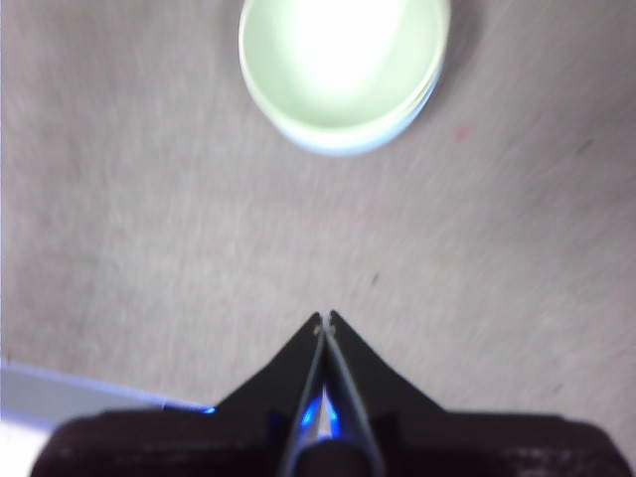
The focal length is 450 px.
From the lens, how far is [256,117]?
394 mm

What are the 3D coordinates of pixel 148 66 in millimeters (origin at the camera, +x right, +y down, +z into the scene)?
(-165, -159, 418)

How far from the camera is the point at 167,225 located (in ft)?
1.319

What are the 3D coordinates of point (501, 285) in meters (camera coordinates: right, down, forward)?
(0.135, 0.038, 0.346)

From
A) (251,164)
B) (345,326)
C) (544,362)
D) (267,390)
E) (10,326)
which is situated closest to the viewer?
(267,390)

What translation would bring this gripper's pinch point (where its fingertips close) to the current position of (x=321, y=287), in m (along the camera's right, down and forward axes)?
(-0.004, 0.016, 0.238)

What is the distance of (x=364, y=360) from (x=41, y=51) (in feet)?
1.623

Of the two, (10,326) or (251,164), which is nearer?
(251,164)

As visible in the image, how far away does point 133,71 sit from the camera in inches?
16.56

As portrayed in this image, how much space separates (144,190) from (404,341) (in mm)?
265

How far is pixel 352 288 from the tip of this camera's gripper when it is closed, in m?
0.235

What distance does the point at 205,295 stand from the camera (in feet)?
1.281

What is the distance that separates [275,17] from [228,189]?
0.144m

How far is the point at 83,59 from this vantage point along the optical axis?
0.431 metres

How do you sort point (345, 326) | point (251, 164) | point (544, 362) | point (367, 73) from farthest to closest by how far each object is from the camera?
point (251, 164) > point (367, 73) > point (544, 362) > point (345, 326)

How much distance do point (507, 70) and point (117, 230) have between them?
1.184ft

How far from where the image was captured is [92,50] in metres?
0.431

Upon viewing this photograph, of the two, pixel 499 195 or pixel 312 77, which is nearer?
pixel 499 195

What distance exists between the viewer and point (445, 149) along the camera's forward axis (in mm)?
362

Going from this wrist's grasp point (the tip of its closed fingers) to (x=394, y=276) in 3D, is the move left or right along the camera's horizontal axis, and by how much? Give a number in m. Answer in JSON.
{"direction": "right", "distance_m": 0.055}

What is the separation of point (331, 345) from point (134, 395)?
350mm

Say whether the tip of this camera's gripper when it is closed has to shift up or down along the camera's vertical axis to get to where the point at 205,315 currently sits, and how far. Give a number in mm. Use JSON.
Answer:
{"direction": "down", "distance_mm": 42}

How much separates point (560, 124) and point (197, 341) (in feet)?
1.129

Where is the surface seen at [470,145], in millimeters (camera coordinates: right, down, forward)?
(115, -73, 359)

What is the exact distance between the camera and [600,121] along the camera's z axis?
13.47 inches

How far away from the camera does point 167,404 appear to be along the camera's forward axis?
0.387 meters

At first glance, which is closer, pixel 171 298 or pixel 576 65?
pixel 576 65
